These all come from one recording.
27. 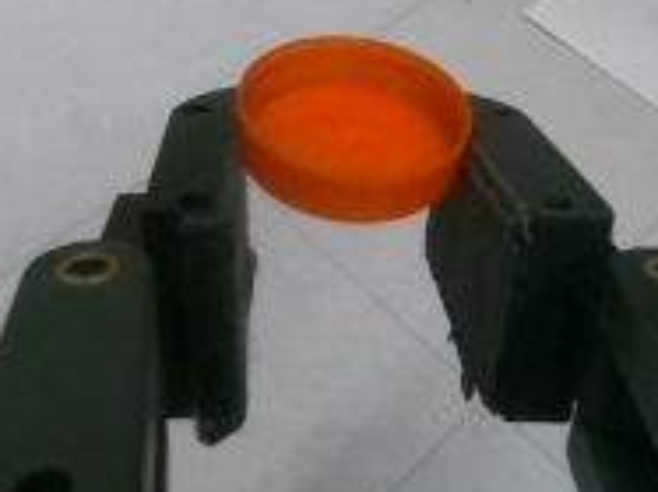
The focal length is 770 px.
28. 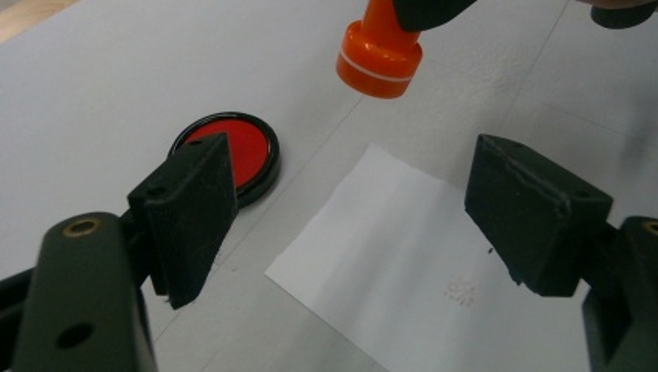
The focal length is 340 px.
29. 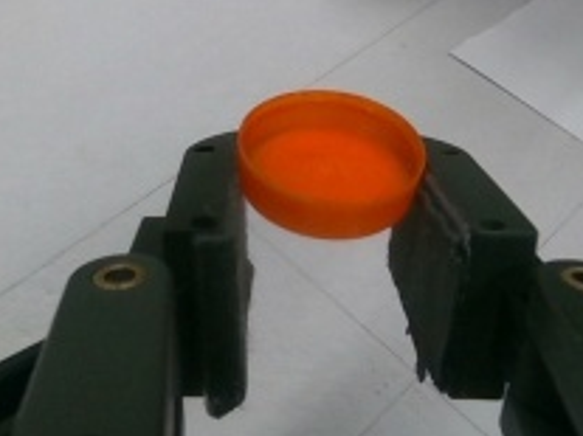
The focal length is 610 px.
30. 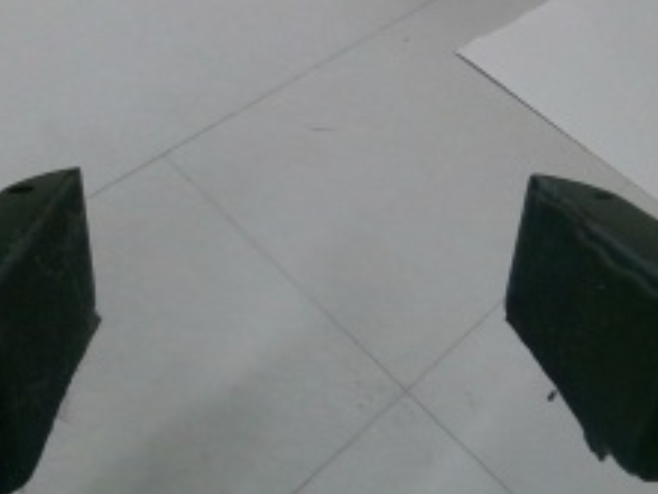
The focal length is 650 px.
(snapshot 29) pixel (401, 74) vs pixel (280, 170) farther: pixel (401, 74)
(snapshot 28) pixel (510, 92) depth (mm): 244
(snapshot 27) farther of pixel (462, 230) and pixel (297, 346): pixel (297, 346)
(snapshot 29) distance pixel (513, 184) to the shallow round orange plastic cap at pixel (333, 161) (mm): 99
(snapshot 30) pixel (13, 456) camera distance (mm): 78
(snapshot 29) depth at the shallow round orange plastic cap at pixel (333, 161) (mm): 110
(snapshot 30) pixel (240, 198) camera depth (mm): 175
